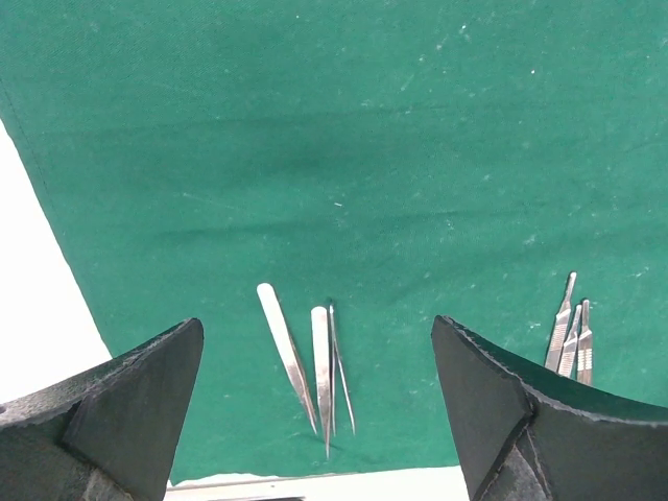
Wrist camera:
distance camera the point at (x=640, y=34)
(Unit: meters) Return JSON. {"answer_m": 0.192}
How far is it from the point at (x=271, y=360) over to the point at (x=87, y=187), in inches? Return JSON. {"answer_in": 6.2}
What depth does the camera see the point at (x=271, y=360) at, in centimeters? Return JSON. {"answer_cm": 28.4}
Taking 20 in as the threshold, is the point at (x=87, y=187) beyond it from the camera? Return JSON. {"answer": false}
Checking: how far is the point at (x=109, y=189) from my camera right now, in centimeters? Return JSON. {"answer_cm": 21.9}
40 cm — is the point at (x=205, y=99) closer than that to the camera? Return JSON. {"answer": true}
